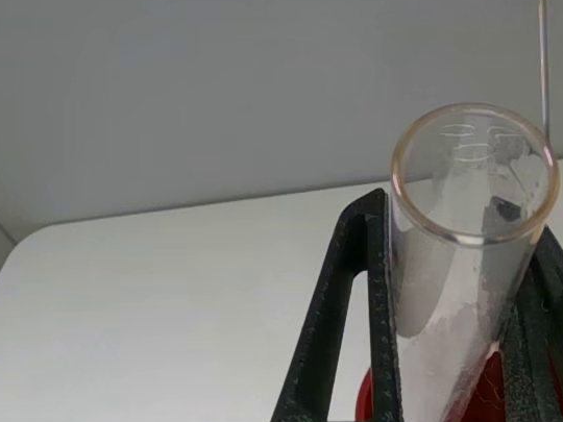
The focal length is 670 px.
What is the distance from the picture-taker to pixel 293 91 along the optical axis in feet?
1.365

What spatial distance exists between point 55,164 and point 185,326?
15.5cm

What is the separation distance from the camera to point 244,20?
1.273 feet

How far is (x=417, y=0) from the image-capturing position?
1.185ft

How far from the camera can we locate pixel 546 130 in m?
0.406

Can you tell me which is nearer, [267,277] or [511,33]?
[511,33]

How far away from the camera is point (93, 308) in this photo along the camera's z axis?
45.7cm

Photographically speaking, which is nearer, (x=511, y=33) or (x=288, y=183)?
(x=511, y=33)

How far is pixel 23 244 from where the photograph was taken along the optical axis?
0.531 metres

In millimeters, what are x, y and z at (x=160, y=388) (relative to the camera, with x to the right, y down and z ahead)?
(-67, 101, 392)

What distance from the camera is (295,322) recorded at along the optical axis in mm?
395

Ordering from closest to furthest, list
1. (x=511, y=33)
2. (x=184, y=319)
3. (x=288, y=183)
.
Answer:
(x=511, y=33) → (x=184, y=319) → (x=288, y=183)

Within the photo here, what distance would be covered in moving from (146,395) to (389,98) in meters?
0.225

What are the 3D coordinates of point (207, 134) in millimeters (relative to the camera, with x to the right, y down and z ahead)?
(-45, -49, 451)

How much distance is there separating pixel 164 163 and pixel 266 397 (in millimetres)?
186

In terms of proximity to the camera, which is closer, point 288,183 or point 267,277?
point 267,277

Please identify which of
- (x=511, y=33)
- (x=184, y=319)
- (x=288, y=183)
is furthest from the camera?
(x=288, y=183)

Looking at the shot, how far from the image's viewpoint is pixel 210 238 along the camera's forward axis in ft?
1.546

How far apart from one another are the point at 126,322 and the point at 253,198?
12.1cm

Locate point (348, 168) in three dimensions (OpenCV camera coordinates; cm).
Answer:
(4.7, -2.8, 45.3)

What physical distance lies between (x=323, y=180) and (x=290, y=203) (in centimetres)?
2.8

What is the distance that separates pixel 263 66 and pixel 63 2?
11.4 centimetres

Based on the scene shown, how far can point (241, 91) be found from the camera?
422mm
